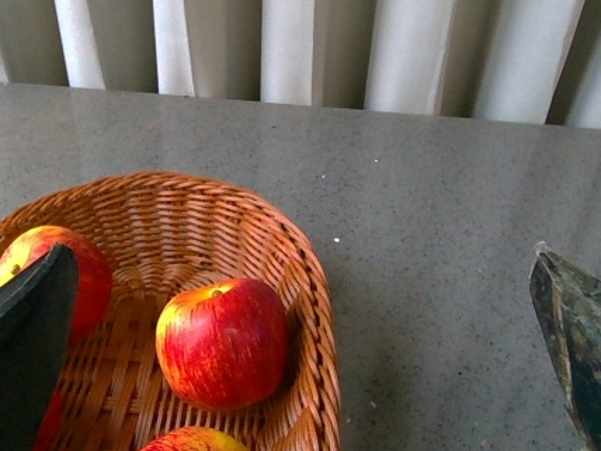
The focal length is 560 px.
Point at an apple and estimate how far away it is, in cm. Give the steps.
Location: (222, 335)
Endpoints: (159, 363), (287, 330)
Size in the image = √((287 - 159)² + (363 - 330)²) = 132 px
True size ≈ 7.1 cm
Depth = focal length × true size / size in the image = 560 × 7.1 / 132 = 30.1 cm
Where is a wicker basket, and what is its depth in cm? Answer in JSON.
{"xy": [172, 231], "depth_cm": 43.4}
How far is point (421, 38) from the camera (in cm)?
62.4
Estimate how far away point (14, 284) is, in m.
0.086
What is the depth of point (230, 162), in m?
0.583
